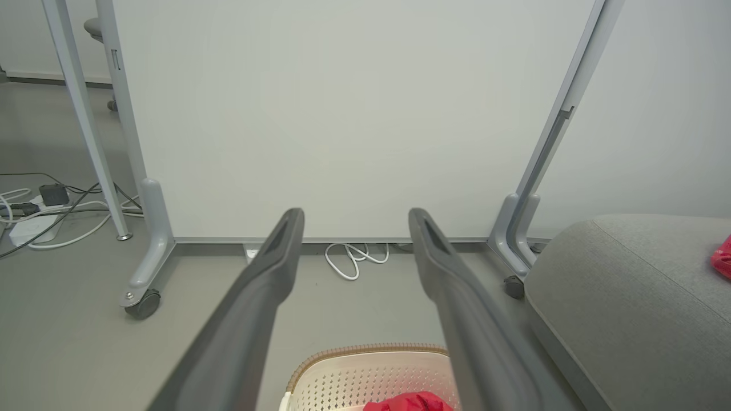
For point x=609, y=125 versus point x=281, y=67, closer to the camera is point x=281, y=67.
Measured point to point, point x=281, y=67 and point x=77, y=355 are 681 mm apart.
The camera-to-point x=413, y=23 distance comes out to 552 mm.
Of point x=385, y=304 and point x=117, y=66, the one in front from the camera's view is point x=117, y=66.
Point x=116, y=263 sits 700 mm from the camera.
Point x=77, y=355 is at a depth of 493 mm.
